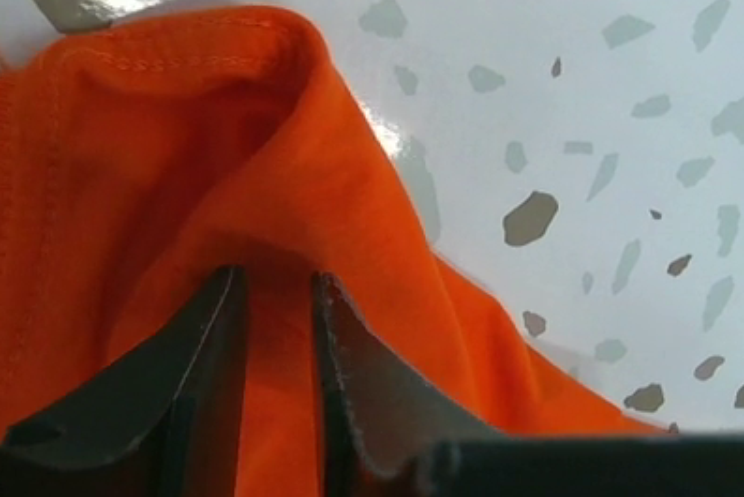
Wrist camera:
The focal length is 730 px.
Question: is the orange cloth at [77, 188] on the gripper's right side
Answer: no

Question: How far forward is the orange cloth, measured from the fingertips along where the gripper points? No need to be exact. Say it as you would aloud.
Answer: eight millimetres

